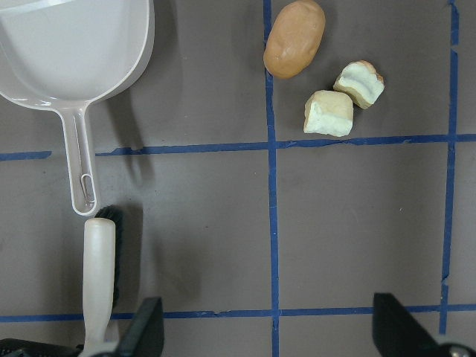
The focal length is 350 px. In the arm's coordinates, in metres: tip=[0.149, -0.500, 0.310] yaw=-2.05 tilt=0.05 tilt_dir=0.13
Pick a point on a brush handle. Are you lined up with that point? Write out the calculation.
Brush handle: at (100, 230)
Where the gripper would land: (256, 205)
Error right in the image ~ -0.194 m
Error up in the image ~ -0.020 m
Image right, in the arm's axes = (cos(yaw), sin(yaw)) = (cos(-2.05), sin(-2.05)) = (-0.461, -0.887)
Image up, in the arm's axes = (-sin(yaw), cos(yaw)) = (0.887, -0.461)
Move = error right * image right + error up * image up = -0.194 * (-0.461, -0.887) + (-0.020) * (0.887, -0.461) = (0.072, 0.181) m
Target = tip + move = (0.149, -0.500) + (0.072, 0.181) = (0.221, -0.319) m
Length of the move = sqrt(0.072**2 + 0.181**2) = 0.195 m
Lined up (within 0.02 m)? 0.195 >= 0.02, so no
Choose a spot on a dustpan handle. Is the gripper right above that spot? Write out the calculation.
Dustpan handle: at (79, 152)
Where the gripper would land: (256, 205)
Error right in the image ~ -0.201 m
Error up in the image ~ 0.077 m
Image right, in the arm's axes = (cos(yaw), sin(yaw)) = (cos(-2.05), sin(-2.05)) = (-0.461, -0.887)
Image up, in the arm's axes = (-sin(yaw), cos(yaw)) = (0.887, -0.461)
Move = error right * image right + error up * image up = -0.201 * (-0.461, -0.887) + 0.077 * (0.887, -0.461) = (0.161, 0.143) m
Target = tip + move = (0.149, -0.500) + (0.161, 0.143) = (0.310, -0.357) m
Length of the move = sqrt(0.161**2 + 0.143**2) = 0.215 m
Lined up (within 0.02 m)? 0.215 >= 0.02, so no
